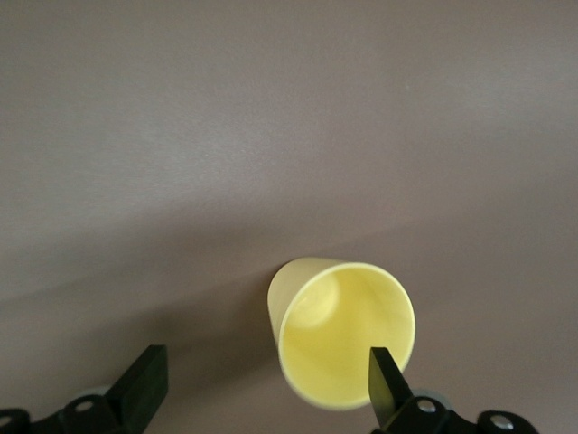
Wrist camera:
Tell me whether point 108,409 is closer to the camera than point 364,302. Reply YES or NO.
YES.
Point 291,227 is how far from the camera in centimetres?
25.7
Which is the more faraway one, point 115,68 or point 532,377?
point 532,377
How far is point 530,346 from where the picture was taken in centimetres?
32.6
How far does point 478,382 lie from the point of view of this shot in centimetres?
31.3
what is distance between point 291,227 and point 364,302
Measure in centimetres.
7.4
